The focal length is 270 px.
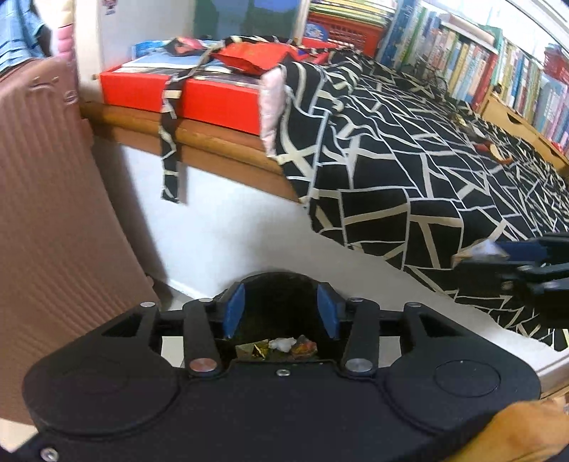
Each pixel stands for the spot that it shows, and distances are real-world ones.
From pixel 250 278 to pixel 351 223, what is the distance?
241 millimetres

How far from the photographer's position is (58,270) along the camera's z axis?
0.286m

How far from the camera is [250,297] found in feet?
1.560

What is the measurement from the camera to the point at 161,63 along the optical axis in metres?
0.305

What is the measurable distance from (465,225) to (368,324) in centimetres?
24.0

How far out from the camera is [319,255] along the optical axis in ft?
1.370

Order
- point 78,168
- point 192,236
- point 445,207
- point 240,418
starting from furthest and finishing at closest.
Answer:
1. point 192,236
2. point 78,168
3. point 445,207
4. point 240,418

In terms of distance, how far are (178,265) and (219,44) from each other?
0.534 m

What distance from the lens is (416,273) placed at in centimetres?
31.3

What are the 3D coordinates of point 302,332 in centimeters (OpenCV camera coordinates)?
(4.3, 23.5, 53.8)

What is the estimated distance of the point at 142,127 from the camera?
31.1 cm

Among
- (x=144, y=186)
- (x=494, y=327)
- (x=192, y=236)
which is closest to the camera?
(x=494, y=327)

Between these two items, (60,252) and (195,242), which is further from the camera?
(195,242)

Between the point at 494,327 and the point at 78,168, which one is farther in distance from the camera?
the point at 494,327

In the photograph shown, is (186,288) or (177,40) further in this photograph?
(186,288)

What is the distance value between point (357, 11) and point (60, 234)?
2.672 feet

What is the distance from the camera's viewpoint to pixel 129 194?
485mm

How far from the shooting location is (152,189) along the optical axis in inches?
17.86

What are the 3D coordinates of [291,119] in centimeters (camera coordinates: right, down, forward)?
(0.9, -10.8, 26.0)

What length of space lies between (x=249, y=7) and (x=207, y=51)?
201 mm

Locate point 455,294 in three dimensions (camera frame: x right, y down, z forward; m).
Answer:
(0.243, 0.100, 0.307)

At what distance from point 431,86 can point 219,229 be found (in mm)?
700

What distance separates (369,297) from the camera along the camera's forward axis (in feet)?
1.464
